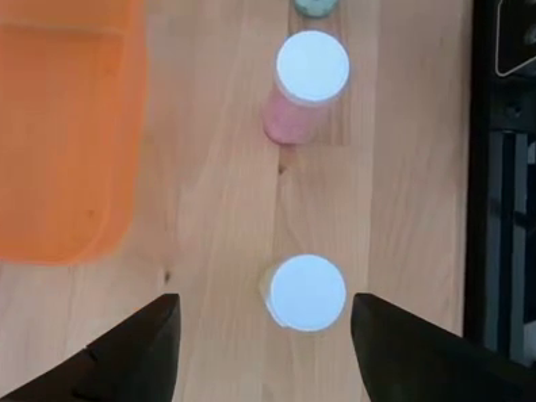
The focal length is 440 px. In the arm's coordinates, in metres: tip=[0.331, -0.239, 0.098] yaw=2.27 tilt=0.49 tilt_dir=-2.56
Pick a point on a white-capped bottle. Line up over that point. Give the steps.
White-capped bottle: pixel (307, 291)
Going straight down, the gripper lands at: (232, 311)
Offset right in the image ≈ 0.021 m
Offset up in the image ≈ 0.007 m
Image right, in the arm's axes = (cos(yaw), sin(yaw)) = (cos(2.27), sin(2.27)) = (-0.644, 0.765)
Image up, in the arm's axes = (-sin(yaw), cos(yaw)) = (-0.765, -0.644)
Move = offset right × image right + offset up × image up = 0.021 × (-0.644, 0.765) + 0.007 × (-0.765, -0.644) = (-0.019, 0.012) m
Goal = tip + move = (0.331, -0.239) + (-0.019, 0.012) = (0.312, -0.227) m
Length of the move = √((-0.019)² + 0.012²) = 0.022 m
Lined up before the move (within 0.02 m)? 0.022 ≥ 0.02, so no
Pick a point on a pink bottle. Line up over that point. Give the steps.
Pink bottle: pixel (307, 76)
Going straight down, the gripper lands at: (232, 311)
Offset right in the image ≈ 0.023 m
Offset up in the image ≈ 0.084 m
Image right, in the arm's axes = (cos(yaw), sin(yaw)) = (cos(2.27), sin(2.27)) = (-0.644, 0.765)
Image up, in the arm's axes = (-sin(yaw), cos(yaw)) = (-0.765, -0.644)
Move = offset right × image right + offset up × image up = 0.023 × (-0.644, 0.765) + 0.084 × (-0.765, -0.644) = (-0.079, -0.037) m
Goal = tip + move = (0.331, -0.239) + (-0.079, -0.037) = (0.252, -0.276) m
Length of the move = √((-0.079)² + (-0.037)²) = 0.087 m
Lined up before the move (within 0.02 m)? 0.087 ≥ 0.02, so no
